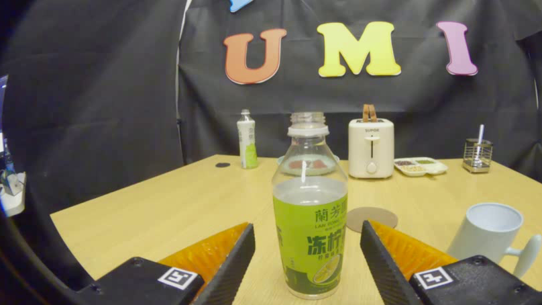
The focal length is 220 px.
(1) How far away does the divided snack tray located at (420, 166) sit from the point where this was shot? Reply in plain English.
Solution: Close to 547 mm.
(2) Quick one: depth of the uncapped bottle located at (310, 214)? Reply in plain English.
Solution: Close to 149 mm.
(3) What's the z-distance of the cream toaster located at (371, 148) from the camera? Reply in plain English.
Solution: Roughly 515 mm.
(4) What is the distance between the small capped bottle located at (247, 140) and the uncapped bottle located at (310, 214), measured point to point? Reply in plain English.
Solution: That's roughly 584 mm.
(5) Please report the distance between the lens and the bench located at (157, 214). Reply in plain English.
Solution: Somewhere near 392 mm.
